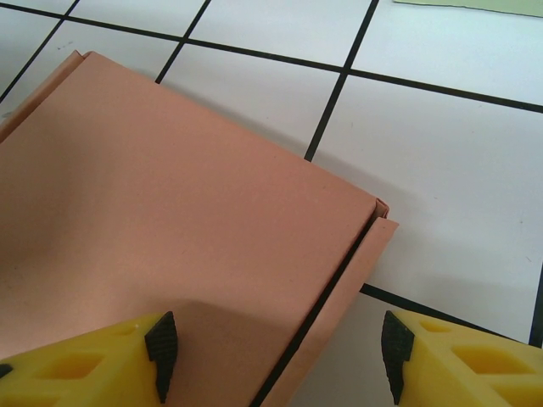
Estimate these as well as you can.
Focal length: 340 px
Operator: Find how much deeper the spot at pixel [84, 38] is than the spot at pixel [64, 280] in this image. In cm, please. Digits only.
Robot: 11.1
Operator: Find how much deeper the spot at pixel [110, 97] is than the spot at pixel [270, 362] in this image. In cm, please. Digits only.
Robot: 4.4
Operator: Find how much deeper the spot at pixel [359, 145] is than the spot at pixel [244, 250] in this image. In cm, please. Digits only.
Robot: 5.3
Operator: From this vantage point, how far off is the spot at pixel [293, 291], in cm? Digits only.
Robot: 9.3
Operator: Can you measure the spot at pixel [110, 97] to the spot at pixel [293, 291], in cm? Digits only.
Robot: 10.4
